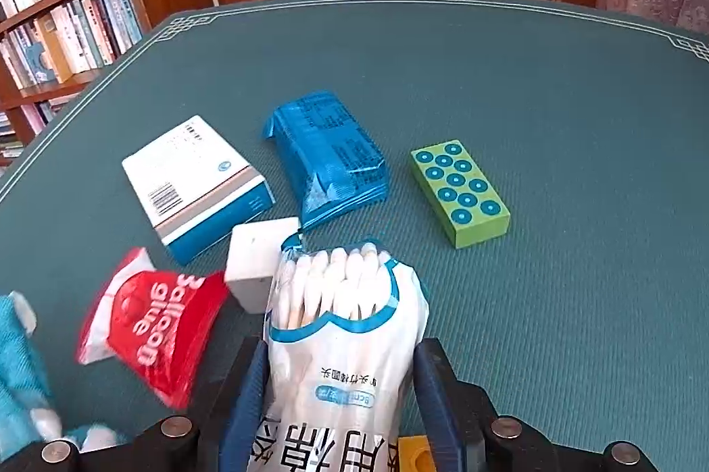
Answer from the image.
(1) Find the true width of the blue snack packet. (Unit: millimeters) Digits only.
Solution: 49
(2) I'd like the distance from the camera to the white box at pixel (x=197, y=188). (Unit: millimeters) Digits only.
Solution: 220
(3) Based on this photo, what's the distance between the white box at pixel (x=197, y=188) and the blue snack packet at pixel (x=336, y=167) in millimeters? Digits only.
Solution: 79
